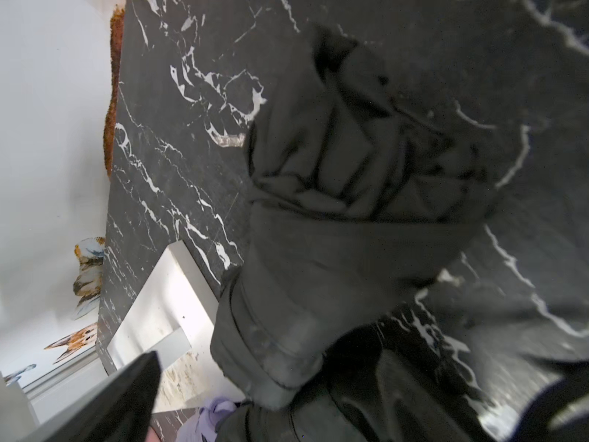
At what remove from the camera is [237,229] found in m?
0.183

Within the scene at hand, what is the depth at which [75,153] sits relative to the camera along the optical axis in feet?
0.887

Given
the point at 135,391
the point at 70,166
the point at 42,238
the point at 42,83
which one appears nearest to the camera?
the point at 135,391

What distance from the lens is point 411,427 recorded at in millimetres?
86

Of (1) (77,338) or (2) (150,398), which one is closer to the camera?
(2) (150,398)

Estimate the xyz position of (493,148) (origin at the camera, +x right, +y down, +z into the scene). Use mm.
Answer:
(71, -24, 97)

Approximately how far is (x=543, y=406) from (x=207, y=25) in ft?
0.796

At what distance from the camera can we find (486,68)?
0.093 meters

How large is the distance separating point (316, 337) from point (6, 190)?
365 mm

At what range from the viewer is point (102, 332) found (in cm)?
55.2

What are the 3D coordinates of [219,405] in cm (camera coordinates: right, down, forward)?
(-7.6, 17.2, 23.8)

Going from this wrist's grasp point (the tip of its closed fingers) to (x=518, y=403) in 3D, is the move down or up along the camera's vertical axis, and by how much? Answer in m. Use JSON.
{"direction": "down", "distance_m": 0.020}

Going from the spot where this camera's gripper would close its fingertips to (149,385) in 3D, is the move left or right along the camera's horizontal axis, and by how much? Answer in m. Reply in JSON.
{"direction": "left", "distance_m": 0.041}

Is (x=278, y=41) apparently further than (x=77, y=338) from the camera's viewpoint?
No

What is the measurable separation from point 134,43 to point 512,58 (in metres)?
0.245

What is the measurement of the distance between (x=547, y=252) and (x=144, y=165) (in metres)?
0.286

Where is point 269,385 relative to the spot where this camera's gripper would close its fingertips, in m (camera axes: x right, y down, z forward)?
(-0.004, 0.026, 0.029)

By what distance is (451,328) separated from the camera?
12.0cm

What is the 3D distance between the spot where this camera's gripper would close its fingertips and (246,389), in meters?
0.049

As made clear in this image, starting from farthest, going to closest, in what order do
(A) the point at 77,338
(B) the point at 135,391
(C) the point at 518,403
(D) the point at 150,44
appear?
1. (A) the point at 77,338
2. (D) the point at 150,44
3. (C) the point at 518,403
4. (B) the point at 135,391

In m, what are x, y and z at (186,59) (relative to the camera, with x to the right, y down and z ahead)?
(-0.077, -0.106, 0.168)

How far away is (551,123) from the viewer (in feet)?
0.290

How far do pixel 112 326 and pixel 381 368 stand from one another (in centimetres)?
57.6

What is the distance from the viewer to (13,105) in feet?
0.659

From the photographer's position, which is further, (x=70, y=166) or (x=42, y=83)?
(x=70, y=166)

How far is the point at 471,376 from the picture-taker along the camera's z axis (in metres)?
0.121

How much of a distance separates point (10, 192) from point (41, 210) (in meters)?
0.043
